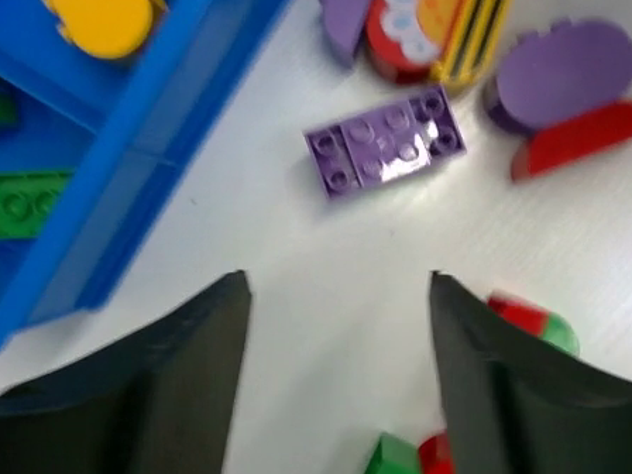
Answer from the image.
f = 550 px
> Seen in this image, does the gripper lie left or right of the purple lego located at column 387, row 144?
Left.
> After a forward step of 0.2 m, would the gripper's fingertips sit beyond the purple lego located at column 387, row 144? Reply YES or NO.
YES.
